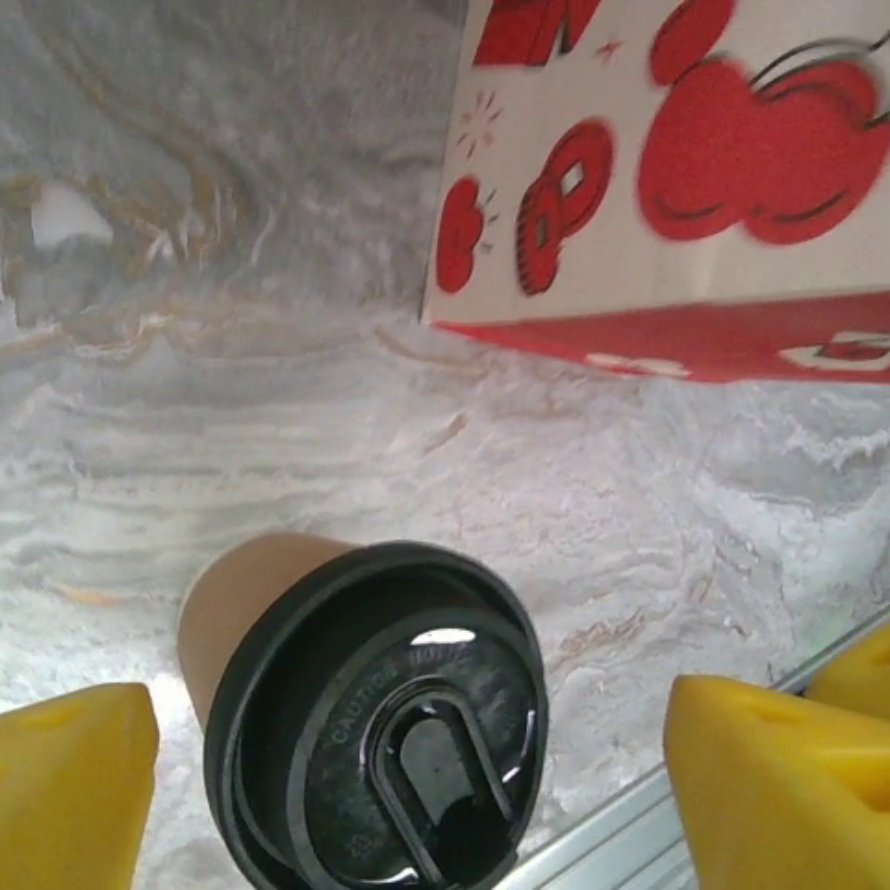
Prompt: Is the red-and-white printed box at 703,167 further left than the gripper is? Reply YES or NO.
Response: NO.

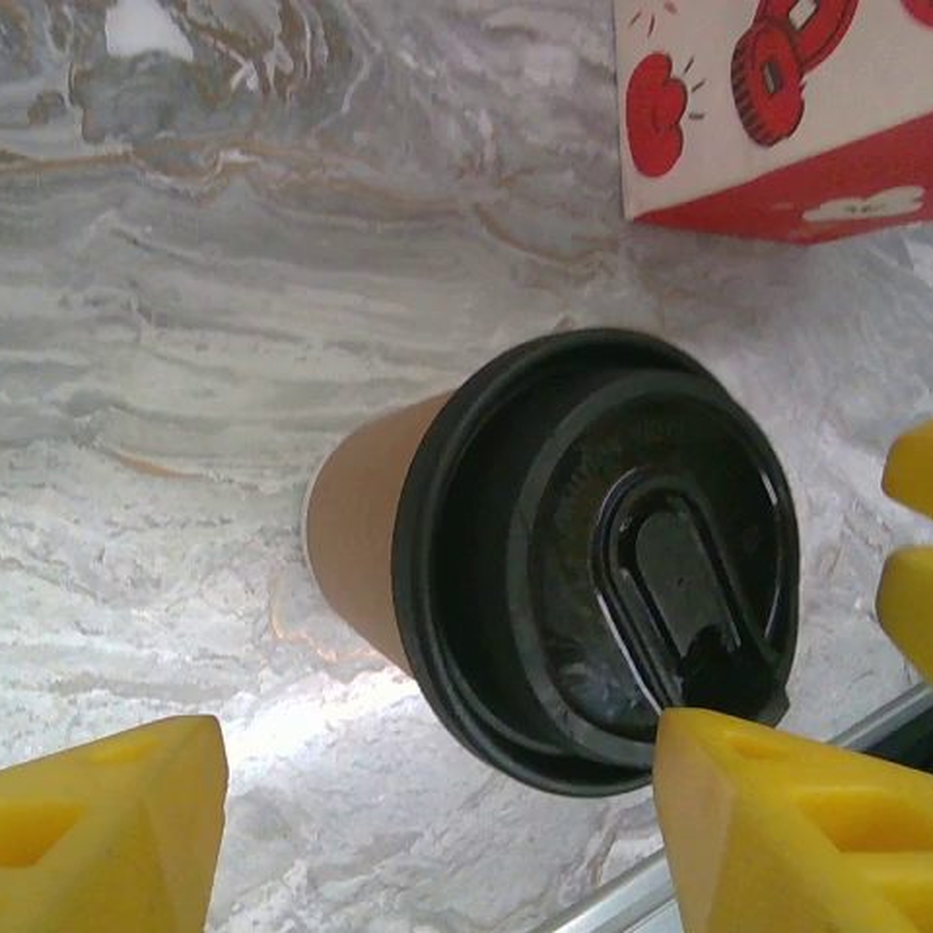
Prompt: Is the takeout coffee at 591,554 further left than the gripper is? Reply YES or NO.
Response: NO.

